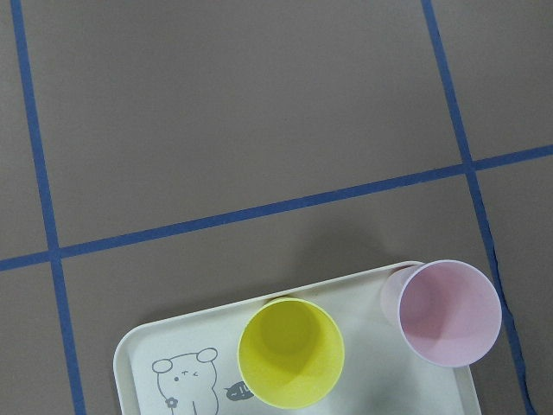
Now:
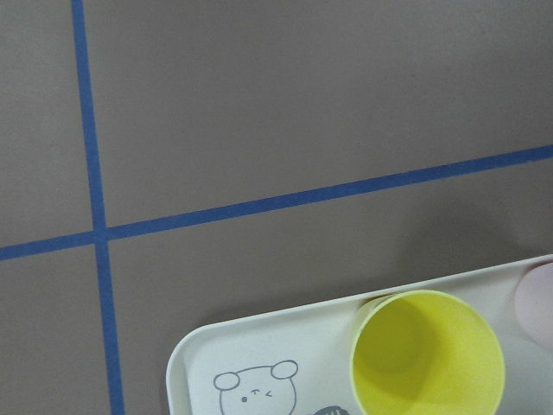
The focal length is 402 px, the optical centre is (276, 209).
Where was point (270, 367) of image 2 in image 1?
[196, 354]
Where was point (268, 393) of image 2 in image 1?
[195, 374]
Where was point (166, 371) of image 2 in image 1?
[113, 361]
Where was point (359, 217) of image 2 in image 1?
[265, 234]
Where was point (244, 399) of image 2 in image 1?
[176, 379]
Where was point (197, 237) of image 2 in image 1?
[135, 254]
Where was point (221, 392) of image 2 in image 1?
[158, 374]
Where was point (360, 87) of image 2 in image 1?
[266, 128]
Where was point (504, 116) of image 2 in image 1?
[379, 150]
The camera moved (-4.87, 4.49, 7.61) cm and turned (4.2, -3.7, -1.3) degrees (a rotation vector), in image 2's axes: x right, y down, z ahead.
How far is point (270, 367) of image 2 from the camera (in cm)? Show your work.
Match in image 1: (196, 354)
Lens distortion: small
Corrected for the turn = (196, 354) rotated by (-4.2, 3.7, 1.3) degrees = (217, 385)
Disparity in x = 217 - 270 = -53 px
Pixels from centre = 217 - 276 = -59 px
Depth = (focal length · move right - pixels from centre · move ahead) / disparity = (402 · (-4.87) - (-59) · 7.61) / (-53) = (-1957.74 - (-448.99)) / (-53) = -1508.75 / (-53) = 28.5 cm
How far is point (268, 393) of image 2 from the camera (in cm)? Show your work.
Match in image 1: (195, 374)
Lens distortion: small
Corrected for the turn = (195, 374) rotated by (-4.2, 3.7, 1.3) degrees = (215, 406)
Disparity in x = 215 - 268 = -53 px
Pixels from centre = 215 - 276 = -61 px
Depth = (focal length · move right - pixels from centre · move ahead) / disparity = (402 · (-4.87) - (-61) · 7.61) / (-53) = (-1957.74 - (-464.21)) / (-53) = -1493.53 / (-53) = 28.2 cm
